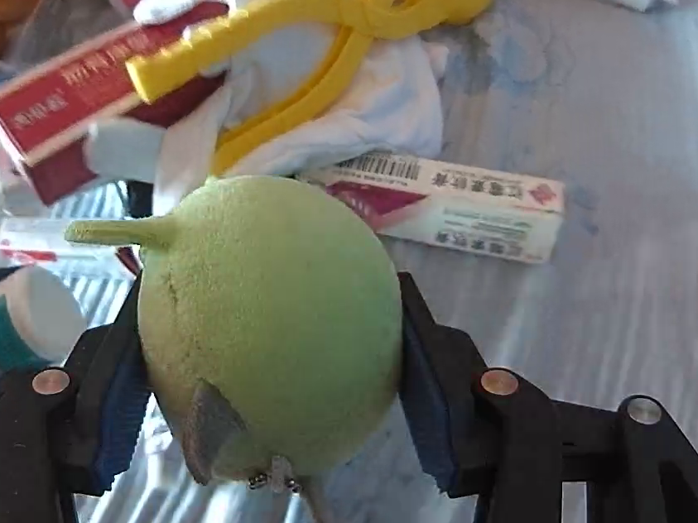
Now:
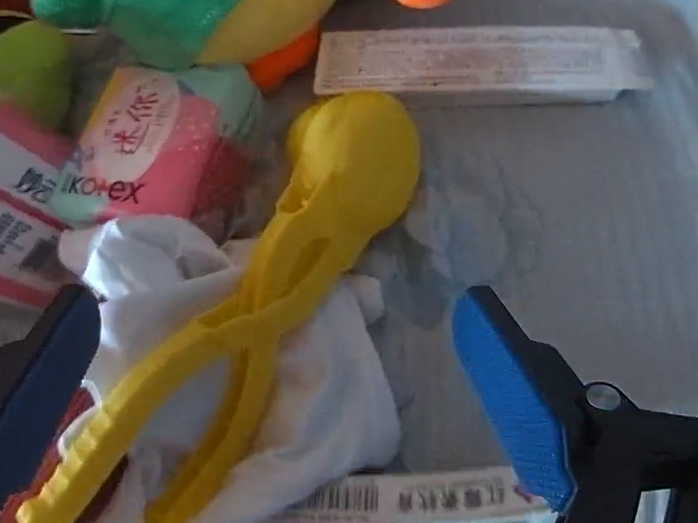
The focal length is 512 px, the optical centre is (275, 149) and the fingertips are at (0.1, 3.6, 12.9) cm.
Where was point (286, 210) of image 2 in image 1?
out of view
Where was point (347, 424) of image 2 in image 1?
[404, 119]
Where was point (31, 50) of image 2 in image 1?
out of view
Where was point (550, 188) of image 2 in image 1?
[585, 42]
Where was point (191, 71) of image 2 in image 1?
out of view
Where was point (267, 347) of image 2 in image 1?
[363, 39]
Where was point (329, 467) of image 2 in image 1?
[386, 137]
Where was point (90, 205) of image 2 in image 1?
out of view
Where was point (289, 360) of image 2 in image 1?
[370, 64]
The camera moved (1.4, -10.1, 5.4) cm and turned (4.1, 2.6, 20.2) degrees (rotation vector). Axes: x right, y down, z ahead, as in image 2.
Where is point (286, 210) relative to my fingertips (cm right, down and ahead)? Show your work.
In image 1: out of view, so can't triangulate
Depth ≈ 16.9 cm
Right of the camera = (x − centre x) × depth / focal length = (286 − 275) × 16.9 / 512 = 0.4 cm
Down from the camera = (y − centre y) × depth / focal length = (210 − 149) × 16.9 / 512 = 2.0 cm
From the fingertips = (right, down, depth) − fingertips = (0.4, 2.0, 16.9) − (0.1, 3.6, 12.9) = (0.3, -1.6, 4.0) cm
Between the fingers? no
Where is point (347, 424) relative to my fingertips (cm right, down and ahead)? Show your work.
In image 1: (404, 119)
Lens distortion: too large to triangulate
Depth ≈ 15.1 cm
Right of the camera ≈ 2.4 cm
Down from the camera ≈ 9.1 cm
From the fingertips = (right, down, depth) − fingertips = (2.4, 9.1, 15.1) − (0.1, 3.6, 12.9) = (2.3, 5.5, 2.2) cm
Between the fingers? no
